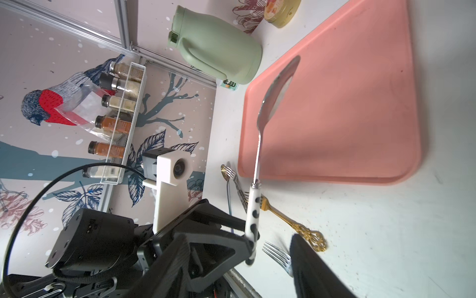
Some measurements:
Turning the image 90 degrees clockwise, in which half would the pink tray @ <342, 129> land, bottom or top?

bottom

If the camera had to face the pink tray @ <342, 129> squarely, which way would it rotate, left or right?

right

